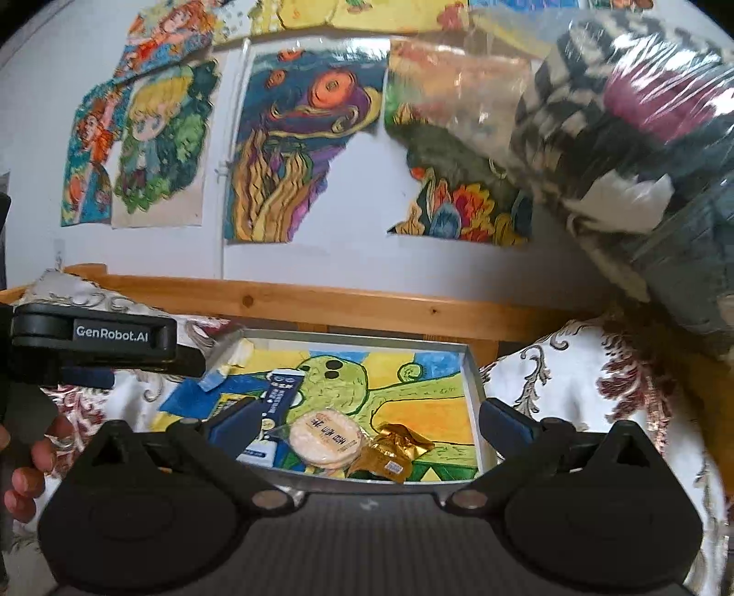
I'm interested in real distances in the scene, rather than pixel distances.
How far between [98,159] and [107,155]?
0.037 meters

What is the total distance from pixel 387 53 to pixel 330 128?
0.179 meters

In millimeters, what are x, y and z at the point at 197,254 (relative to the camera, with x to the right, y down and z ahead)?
(-323, -119, 568)

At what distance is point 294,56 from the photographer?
47.2cm

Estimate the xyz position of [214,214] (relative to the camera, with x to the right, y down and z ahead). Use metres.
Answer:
(-0.283, -0.188, 0.549)

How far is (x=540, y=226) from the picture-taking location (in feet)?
1.664

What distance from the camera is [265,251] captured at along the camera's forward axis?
55.7cm

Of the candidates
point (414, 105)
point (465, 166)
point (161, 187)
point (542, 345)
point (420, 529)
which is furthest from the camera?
point (161, 187)

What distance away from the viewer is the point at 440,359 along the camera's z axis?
0.477 meters

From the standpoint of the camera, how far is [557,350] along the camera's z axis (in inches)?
14.51

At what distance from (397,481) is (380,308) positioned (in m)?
0.270

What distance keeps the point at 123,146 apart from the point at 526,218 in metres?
0.830

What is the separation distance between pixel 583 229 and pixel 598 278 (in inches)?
9.52

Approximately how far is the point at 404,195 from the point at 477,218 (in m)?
0.124

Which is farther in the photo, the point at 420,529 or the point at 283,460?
the point at 283,460

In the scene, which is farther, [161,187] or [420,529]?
[161,187]

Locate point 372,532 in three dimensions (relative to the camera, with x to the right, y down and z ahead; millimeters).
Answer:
(0, 35, 47)

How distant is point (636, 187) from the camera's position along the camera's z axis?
8.54 inches

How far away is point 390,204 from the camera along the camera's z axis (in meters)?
0.526

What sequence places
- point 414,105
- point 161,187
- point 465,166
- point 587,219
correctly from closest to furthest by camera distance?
1. point 587,219
2. point 414,105
3. point 465,166
4. point 161,187

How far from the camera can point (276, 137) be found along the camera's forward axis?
511mm

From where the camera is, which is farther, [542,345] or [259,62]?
[259,62]

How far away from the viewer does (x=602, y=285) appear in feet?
1.660
